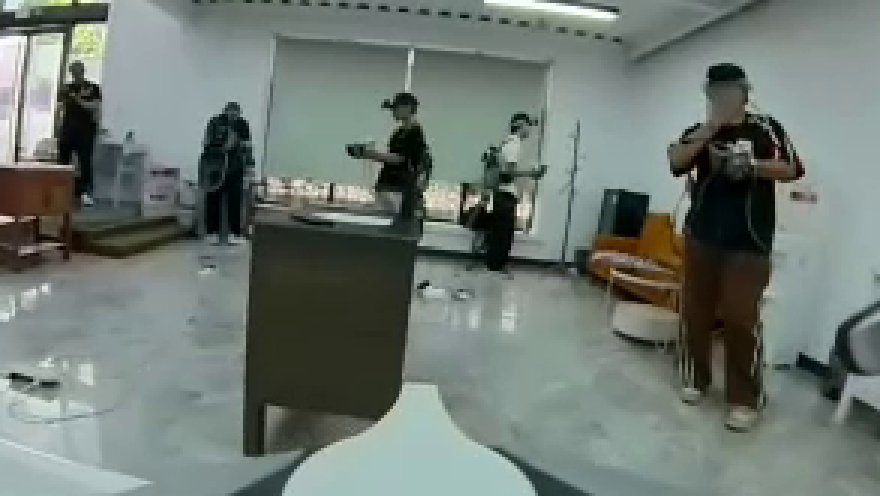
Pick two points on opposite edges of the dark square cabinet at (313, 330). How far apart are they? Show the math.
True size ≈ 47.4 cm
Opposite edges: (244, 325), (405, 338)
Size in the image = √((405 − 244)² + (338 − 325)²) = 162 px
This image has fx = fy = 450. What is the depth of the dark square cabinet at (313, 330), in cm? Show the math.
Distance = focal length × true size ÷ size in the image = 450 × 47.4 ÷ 162 = 131.7 cm
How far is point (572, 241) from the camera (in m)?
5.15
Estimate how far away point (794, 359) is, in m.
2.44
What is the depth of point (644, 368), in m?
2.38
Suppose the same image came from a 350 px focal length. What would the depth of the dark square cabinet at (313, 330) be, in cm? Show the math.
Distance = focal length × true size ÷ size in the image = 350 × 47.4 ÷ 162 = 102.4 cm
